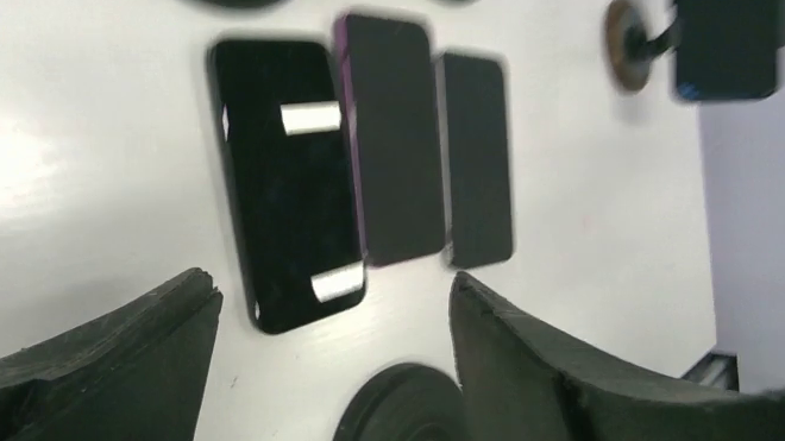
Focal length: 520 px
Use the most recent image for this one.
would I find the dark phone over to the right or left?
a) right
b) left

b)

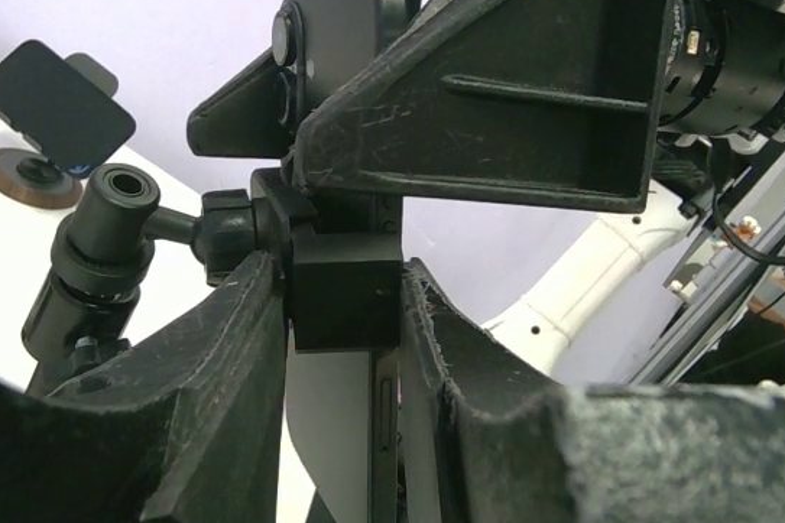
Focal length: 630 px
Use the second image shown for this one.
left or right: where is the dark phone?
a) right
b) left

b)

